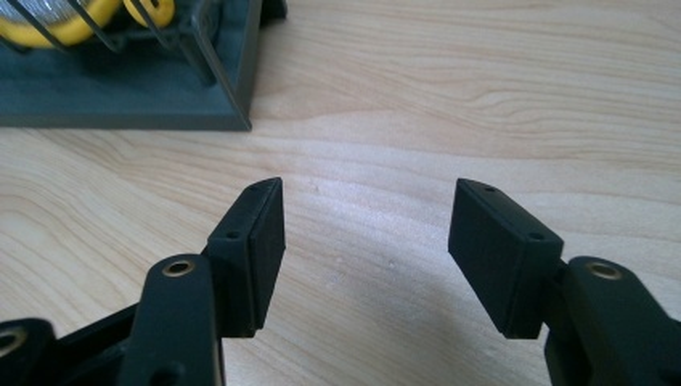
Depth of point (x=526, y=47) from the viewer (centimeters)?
17.7
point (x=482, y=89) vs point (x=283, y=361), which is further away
point (x=482, y=89)
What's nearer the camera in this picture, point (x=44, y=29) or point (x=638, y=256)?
point (x=638, y=256)
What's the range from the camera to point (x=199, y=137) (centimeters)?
18.3
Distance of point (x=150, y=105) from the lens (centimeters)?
18.0
